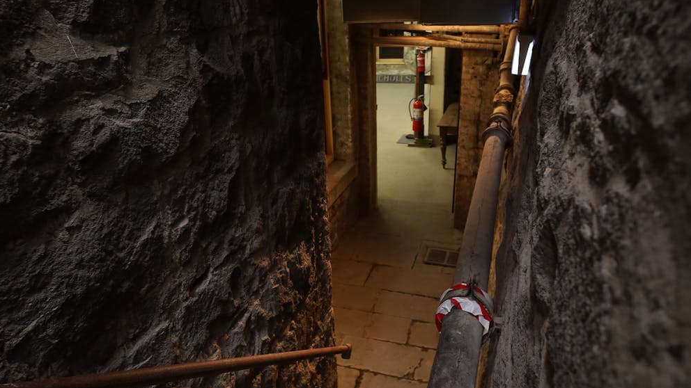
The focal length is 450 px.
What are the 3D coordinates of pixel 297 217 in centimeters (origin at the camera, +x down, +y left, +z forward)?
(11, 23, 222)

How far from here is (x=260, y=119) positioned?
5.90 ft

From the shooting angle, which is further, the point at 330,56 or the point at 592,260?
the point at 330,56

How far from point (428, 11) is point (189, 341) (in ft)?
15.6

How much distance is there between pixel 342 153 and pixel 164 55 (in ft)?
17.6

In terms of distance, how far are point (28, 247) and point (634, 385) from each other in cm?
114

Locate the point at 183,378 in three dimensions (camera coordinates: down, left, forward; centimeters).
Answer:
(55, 48, 136)

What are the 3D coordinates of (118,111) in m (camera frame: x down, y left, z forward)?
(-0.22, 0.59, 1.19)

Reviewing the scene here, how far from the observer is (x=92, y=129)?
112 centimetres

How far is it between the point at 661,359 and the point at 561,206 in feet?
1.38

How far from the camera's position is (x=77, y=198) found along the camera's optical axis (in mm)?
1095

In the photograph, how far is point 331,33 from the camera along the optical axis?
236 inches

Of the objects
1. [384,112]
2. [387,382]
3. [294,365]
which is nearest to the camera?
[294,365]

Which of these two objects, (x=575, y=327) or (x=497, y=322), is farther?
(x=497, y=322)

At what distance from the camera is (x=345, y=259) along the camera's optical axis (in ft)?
20.1

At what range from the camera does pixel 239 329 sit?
5.91 feet

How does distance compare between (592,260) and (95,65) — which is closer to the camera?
(592,260)

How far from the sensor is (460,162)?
638 centimetres

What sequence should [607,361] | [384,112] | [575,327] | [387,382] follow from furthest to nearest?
[384,112] > [387,382] > [575,327] > [607,361]

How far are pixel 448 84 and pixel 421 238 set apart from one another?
5.61 metres

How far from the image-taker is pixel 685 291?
432mm

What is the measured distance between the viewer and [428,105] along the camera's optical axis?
10136 mm

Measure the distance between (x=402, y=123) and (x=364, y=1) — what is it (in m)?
6.57
